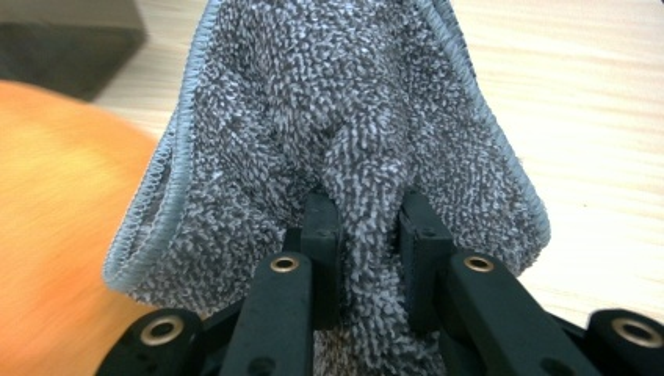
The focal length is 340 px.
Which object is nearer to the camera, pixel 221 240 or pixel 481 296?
pixel 481 296

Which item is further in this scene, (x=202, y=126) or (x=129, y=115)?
(x=129, y=115)

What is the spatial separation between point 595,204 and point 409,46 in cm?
16.9

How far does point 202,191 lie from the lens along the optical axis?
9.2cm

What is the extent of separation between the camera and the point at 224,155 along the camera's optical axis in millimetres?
93

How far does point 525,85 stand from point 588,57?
67mm

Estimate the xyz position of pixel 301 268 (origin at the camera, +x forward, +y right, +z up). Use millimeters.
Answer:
(69, -6, -16)

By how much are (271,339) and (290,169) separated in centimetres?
5.2

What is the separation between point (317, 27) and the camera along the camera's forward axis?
0.304ft

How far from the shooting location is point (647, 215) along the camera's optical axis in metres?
0.19

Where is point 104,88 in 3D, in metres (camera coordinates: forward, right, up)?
(0.291, -0.196, 0.087)

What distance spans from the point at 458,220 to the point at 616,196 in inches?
6.33

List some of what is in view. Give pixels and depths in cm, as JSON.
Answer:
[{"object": "cloth", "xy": [345, 118], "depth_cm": 9.0}]

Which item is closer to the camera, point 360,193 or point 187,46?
point 360,193

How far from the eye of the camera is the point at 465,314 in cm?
6.2

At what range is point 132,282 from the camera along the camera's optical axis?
9.4 cm

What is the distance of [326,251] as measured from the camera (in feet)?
0.24

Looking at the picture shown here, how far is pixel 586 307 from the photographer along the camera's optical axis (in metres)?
0.17
